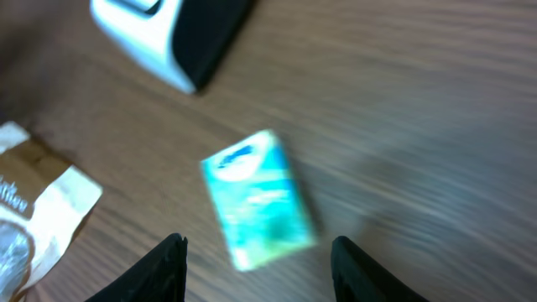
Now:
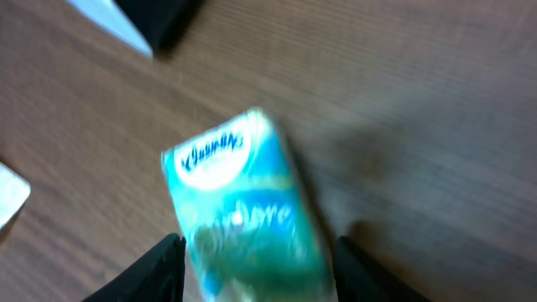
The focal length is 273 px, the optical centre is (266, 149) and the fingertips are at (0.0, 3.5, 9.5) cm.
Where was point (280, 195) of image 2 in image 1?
[280, 183]
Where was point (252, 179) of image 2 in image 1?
[263, 174]
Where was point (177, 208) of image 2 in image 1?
[214, 195]
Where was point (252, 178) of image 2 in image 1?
[263, 173]
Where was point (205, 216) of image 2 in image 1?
[232, 198]
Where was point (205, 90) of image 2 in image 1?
[230, 116]
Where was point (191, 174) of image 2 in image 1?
[222, 173]
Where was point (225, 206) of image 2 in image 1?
[245, 192]
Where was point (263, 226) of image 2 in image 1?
[269, 203]
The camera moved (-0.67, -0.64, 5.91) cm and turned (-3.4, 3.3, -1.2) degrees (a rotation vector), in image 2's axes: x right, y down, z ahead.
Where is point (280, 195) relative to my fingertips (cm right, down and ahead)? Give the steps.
Match in image 1: (280, 183)
Lens distortion: small
Without the rotation = (280, 183) rotated by (3.4, -3.3, 1.2) degrees = (264, 167)
Parallax in y = 167 - 195 = -28 px
Pixels from centre = 167 - 149 = 18 px
Depth = (focal length * move down - pixels from centre * move ahead) / parallax = (273 * (-0.64) - 18 * 5.91) / (-28) = (-174.72 - 106.38) / (-28) = -281.1 / (-28) = 10.0 cm
Right of the camera = (x - centre x) * depth / focal length = (280 - 266) * 10.0 / 273 = 0.5 cm
Down from the camera = (y - centre y) * depth / focal length = (195 - 149) * 10.0 / 273 = 1.7 cm
Offset = (right, down, depth) - fingertips = (0.5, 1.7, 10.0) - (0.0, 3.5, 9.5) = (0.5, -1.8, 0.5) cm
Between the fingers? maybe
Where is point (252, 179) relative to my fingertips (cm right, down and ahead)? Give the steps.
Match in image 1: (263, 174)
Lens distortion: small
Without the rotation = (263, 174) rotated by (3.4, -3.3, 1.2) degrees = (247, 158)
Parallax in y = 158 - 179 = -21 px
Pixels from centre = 158 - 149 = 9 px
Depth = (focal length * move down - pixels from centre * move ahead) / parallax = (273 * (-0.64) - 9 * 5.91) / (-21) = (-174.72 - 53.19) / (-21) = -227.91 / (-21) = 10.9 cm
Right of the camera = (x - centre x) * depth / focal length = (252 - 266) * 10.9 / 273 = -0.6 cm
Down from the camera = (y - centre y) * depth / focal length = (179 - 149) * 10.9 / 273 = 1.2 cm
Offset = (right, down, depth) - fingertips = (-0.6, 1.2, 10.9) - (0.0, 3.5, 9.5) = (-0.6, -2.3, 1.4) cm
Between the fingers? no
